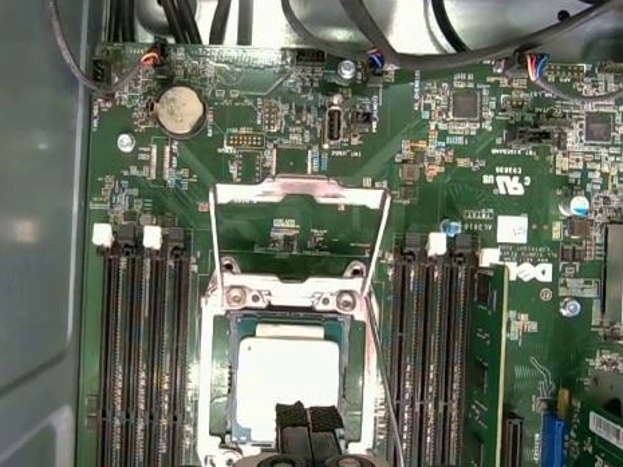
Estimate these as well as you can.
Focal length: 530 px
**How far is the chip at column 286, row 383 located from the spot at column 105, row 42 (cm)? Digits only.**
16.7

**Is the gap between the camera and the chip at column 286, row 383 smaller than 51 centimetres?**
yes

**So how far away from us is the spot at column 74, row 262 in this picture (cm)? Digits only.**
21.8

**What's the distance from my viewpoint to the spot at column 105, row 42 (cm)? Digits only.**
22.4

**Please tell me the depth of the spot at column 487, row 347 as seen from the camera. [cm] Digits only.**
21.3

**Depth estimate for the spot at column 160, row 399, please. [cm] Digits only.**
22.6

